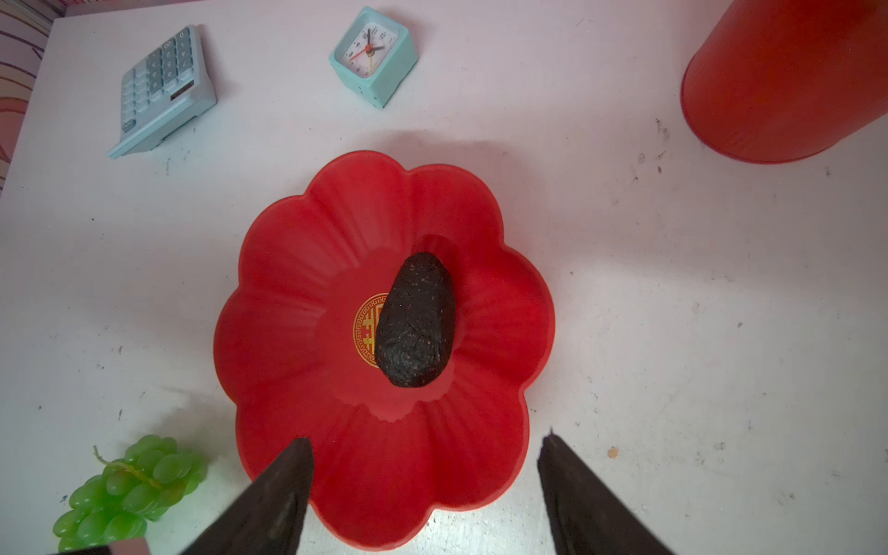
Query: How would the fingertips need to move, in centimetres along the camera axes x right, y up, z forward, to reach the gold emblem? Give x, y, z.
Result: (-5.1, 1.8, 17.7)
